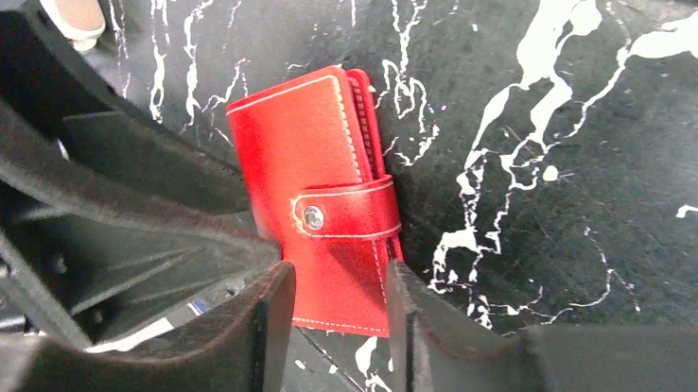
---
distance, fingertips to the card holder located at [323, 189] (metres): 0.032
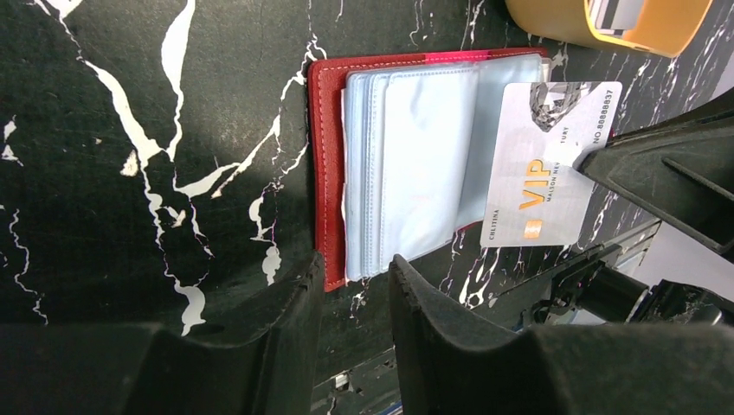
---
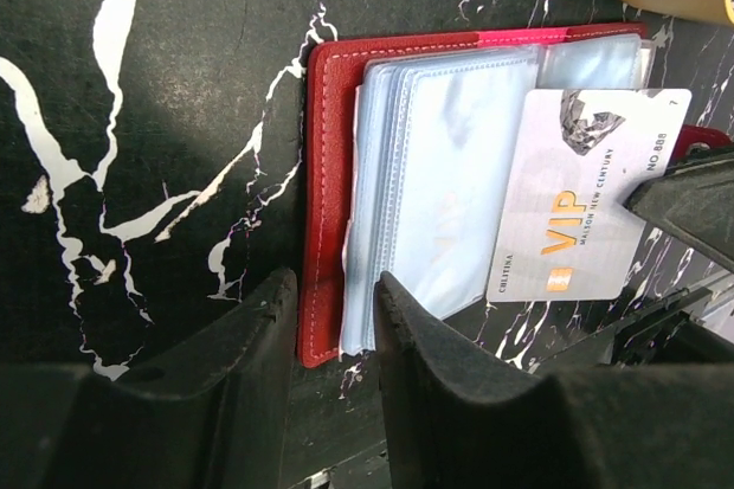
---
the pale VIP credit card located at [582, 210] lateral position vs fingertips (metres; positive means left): -0.088
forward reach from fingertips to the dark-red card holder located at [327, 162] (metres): 0.014
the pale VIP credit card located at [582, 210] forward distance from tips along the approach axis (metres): 0.035
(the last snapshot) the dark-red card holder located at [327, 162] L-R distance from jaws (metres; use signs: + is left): +0.001
